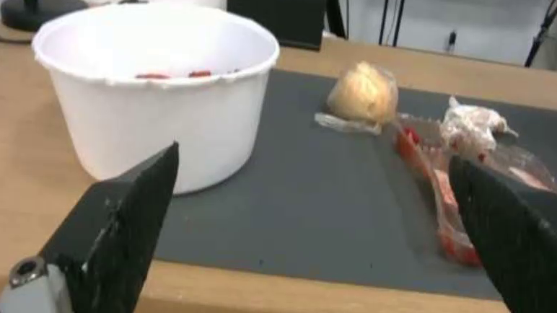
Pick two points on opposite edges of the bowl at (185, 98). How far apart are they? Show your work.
Real span ≈ 18.0 cm
Edges: (51, 76), (261, 111)
Span in pixels = √((261 - 51)² + (111 - 76)²) = 213 px
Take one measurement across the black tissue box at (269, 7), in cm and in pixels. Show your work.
Real span ≈ 19.3 cm
Edges: (226, 1), (323, 16)
Span in pixels = √((323 - 226)² + (16 - 1)²) = 98 px
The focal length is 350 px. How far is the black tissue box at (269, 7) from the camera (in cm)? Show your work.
Depth = focal length × real span / span in pixels = 350 × 19.3 / 98 = 68.9 cm
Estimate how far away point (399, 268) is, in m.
0.30
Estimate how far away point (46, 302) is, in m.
0.07
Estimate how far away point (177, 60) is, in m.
0.45
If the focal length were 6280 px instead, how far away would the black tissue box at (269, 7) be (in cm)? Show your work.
Depth = focal length × real span / span in pixels = 6280 × 19.3 / 98 = 1236.8 cm
